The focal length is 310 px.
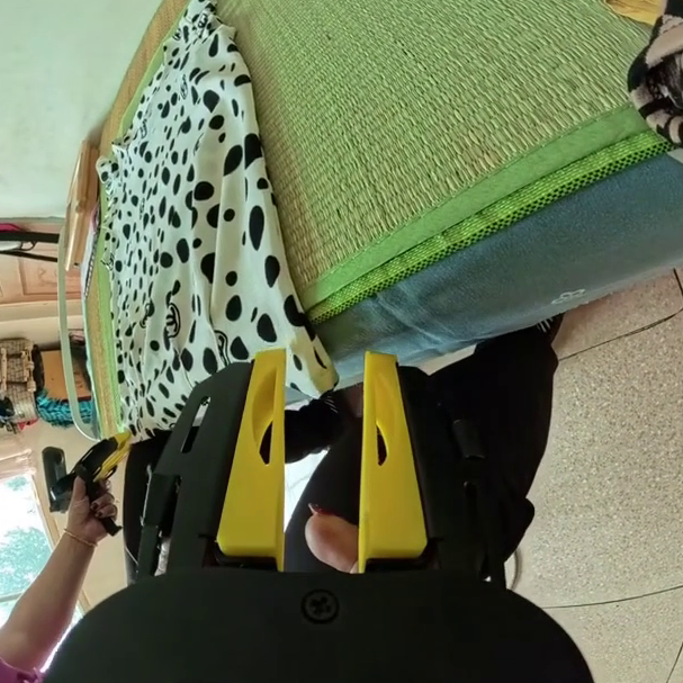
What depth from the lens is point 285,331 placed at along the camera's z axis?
15.8cm

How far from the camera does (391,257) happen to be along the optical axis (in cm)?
12.4

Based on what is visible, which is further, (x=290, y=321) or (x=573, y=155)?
(x=290, y=321)

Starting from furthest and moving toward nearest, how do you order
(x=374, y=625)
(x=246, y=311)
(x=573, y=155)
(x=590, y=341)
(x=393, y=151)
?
(x=590, y=341), (x=246, y=311), (x=393, y=151), (x=573, y=155), (x=374, y=625)

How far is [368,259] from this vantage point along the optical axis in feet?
0.43

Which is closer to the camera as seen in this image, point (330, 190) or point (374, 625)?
point (374, 625)

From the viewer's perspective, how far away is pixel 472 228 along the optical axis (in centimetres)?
10.3

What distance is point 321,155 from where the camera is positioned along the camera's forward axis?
14.9 centimetres

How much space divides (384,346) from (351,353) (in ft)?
0.06

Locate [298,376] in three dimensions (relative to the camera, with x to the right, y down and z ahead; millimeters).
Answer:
(-22, 18, 160)

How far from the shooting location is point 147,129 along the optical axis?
33.1cm

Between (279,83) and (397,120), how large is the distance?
11.6 centimetres

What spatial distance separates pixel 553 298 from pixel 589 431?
46.1 centimetres

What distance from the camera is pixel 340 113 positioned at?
14.0cm

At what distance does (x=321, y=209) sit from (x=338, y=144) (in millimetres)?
35

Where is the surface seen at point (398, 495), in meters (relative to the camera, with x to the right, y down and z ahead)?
(0.014, 0.036, 0.067)

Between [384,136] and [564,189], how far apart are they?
80 mm

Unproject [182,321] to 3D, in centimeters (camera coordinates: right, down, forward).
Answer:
(-13.6, -1.9, 24.9)

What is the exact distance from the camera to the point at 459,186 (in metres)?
0.10

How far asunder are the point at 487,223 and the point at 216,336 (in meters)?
0.18

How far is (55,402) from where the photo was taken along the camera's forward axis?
163.6 centimetres

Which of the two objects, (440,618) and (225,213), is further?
(225,213)

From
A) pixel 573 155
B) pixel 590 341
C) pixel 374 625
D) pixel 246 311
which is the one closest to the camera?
pixel 374 625
